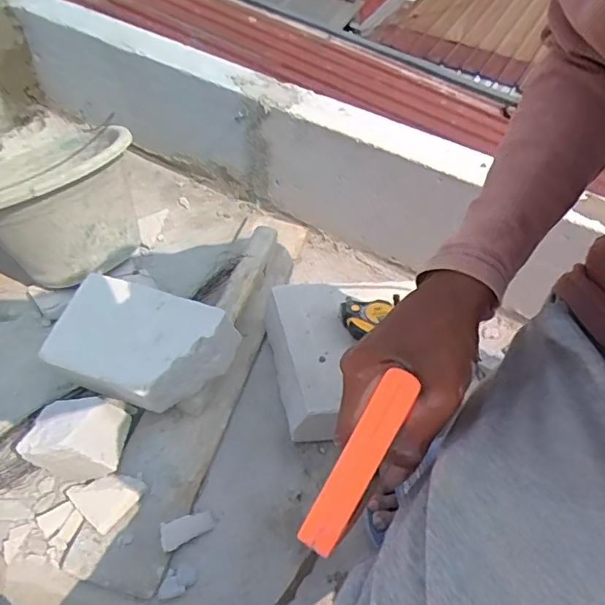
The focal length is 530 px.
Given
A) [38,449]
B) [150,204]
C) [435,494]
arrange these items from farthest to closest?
[150,204]
[38,449]
[435,494]

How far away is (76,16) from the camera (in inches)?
37.21

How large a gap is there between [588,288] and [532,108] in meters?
0.13

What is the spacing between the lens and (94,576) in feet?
1.79

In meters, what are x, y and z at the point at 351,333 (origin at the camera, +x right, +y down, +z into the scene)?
(0.062, 0.040, 0.682)

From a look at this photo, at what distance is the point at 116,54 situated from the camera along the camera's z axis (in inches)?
36.32

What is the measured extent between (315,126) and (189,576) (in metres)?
0.60

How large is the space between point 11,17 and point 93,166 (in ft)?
1.76

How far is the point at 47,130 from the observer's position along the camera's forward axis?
1.10m

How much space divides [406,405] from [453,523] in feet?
0.23

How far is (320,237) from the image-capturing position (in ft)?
2.98

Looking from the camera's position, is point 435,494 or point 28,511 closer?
point 435,494

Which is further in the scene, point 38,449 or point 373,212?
point 373,212

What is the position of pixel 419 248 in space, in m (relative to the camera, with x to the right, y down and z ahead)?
(0.184, -0.085, 0.846)

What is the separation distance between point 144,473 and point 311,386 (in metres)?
0.21

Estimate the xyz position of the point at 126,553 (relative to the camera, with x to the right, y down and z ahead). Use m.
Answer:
(-0.183, 0.262, 0.558)

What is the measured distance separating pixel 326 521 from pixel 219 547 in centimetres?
31.0

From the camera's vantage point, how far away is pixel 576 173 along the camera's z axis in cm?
35.7

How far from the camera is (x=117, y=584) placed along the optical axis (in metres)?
0.54

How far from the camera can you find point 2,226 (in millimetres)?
681

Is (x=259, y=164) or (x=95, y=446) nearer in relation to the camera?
(x=95, y=446)

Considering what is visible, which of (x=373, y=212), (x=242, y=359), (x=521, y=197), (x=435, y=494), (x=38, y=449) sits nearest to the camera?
(x=435, y=494)

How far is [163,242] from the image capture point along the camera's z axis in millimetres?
881
